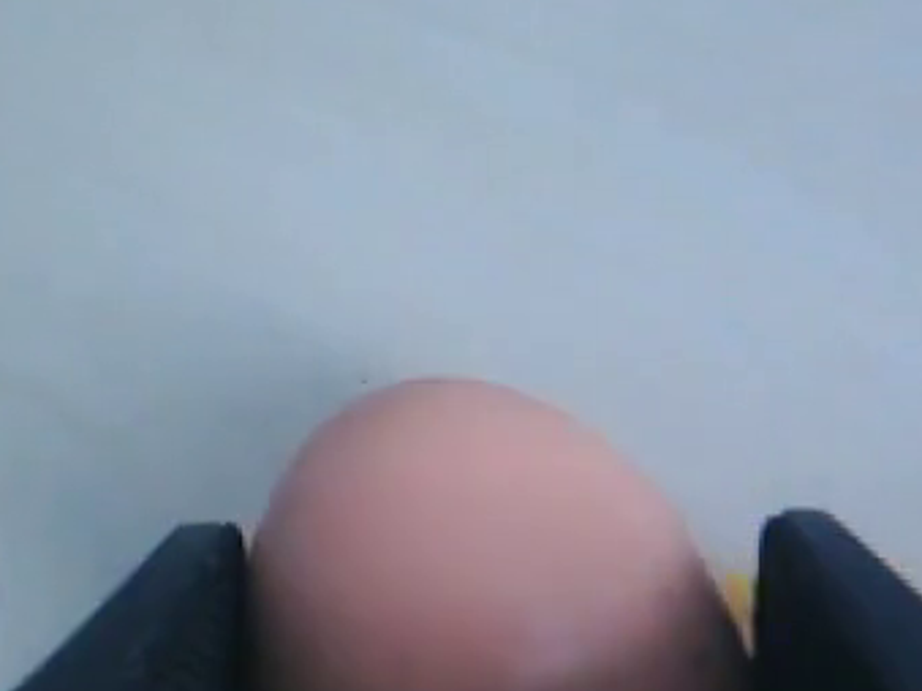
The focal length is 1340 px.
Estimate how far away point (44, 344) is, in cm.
41.7
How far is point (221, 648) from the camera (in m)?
0.106
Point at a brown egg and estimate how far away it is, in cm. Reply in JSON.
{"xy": [501, 662], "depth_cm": 10.0}
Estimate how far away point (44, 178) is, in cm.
46.5
